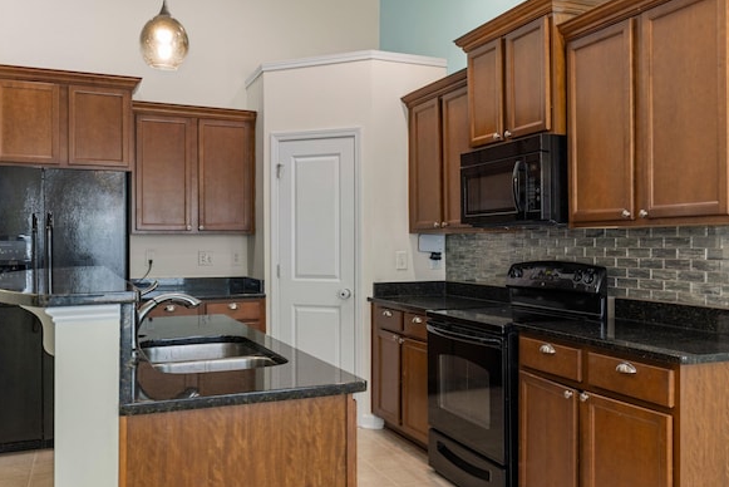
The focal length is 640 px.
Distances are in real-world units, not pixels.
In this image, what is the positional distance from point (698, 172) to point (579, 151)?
63 centimetres

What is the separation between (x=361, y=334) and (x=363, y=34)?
2.76 metres

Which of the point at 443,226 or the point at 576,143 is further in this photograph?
the point at 443,226

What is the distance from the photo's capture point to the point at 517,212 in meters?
3.09

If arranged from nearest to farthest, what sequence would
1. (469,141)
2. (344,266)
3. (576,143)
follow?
(576,143) → (469,141) → (344,266)

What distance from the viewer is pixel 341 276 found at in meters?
4.47

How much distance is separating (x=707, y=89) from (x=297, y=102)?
114 inches

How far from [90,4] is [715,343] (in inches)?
185

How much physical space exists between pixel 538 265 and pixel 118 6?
12.2 feet

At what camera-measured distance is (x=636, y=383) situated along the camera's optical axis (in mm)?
2253

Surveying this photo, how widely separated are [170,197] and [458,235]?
217 centimetres

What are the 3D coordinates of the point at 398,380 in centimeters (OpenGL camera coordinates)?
(21, -87, -403)

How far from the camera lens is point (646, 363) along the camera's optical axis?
221cm

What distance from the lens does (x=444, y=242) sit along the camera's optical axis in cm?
460

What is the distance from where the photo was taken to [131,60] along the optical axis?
16.0 feet

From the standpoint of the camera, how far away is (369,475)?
352cm

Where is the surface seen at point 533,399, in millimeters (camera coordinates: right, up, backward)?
(742, -684, -2794)

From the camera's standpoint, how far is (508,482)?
289cm

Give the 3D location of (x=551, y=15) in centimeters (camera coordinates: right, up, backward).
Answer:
(86, 104, -293)

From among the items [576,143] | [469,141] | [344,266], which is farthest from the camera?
[344,266]

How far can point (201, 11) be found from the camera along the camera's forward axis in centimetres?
514

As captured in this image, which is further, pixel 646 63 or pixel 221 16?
pixel 221 16
